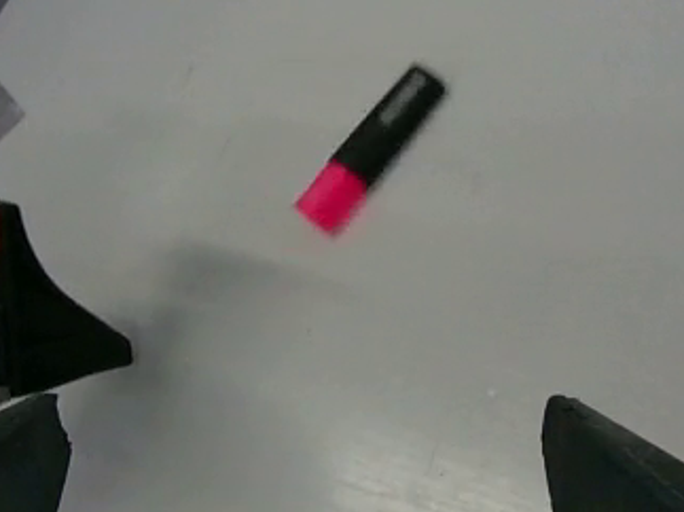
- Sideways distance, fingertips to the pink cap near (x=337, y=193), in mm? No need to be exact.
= 6 to the right
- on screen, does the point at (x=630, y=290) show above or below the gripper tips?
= above
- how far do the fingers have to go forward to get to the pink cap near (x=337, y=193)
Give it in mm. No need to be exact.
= 260
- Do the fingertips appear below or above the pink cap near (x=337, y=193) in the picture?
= below
